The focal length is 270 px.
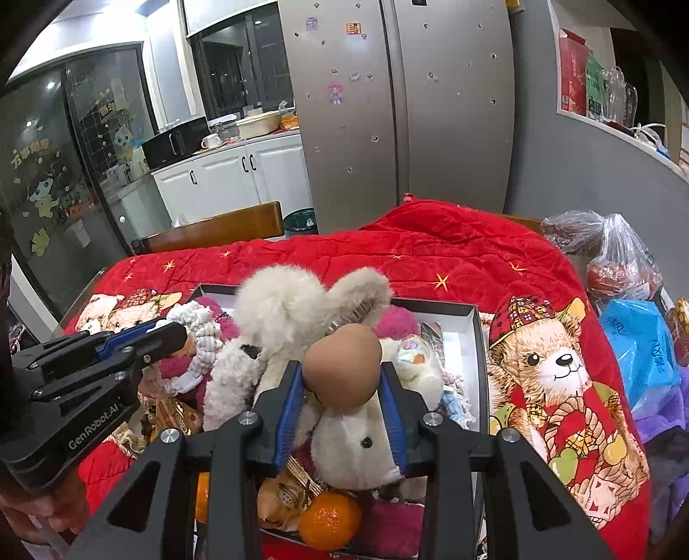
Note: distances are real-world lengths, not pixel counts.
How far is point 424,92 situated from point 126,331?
1091mm

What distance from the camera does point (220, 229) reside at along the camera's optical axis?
1.769ft

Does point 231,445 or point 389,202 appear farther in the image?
point 389,202

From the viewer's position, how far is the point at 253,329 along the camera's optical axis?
0.419 feet

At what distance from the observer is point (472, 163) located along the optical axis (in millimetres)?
890

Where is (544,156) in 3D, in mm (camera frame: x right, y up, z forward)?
(750, 515, 643)

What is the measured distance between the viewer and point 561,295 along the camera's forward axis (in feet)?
0.795

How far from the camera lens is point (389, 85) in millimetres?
739

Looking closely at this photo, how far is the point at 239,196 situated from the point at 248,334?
174.0 cm

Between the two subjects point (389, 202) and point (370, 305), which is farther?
point (389, 202)

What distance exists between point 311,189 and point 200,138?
1.162 metres

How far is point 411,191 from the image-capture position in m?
1.043

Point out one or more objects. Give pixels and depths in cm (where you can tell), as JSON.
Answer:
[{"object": "box", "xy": [470, 310], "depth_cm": 22.3}, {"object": "fluffy white plush dog", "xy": [297, 310], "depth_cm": 12.7}, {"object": "blue pack", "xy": [637, 345]}]

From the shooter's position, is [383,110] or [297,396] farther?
[383,110]

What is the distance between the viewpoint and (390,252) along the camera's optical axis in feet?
1.154

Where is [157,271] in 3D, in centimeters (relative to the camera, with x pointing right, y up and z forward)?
(-33.8, 4.8, 40.6)

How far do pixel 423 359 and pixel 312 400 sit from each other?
6.4cm

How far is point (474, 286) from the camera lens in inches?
10.96
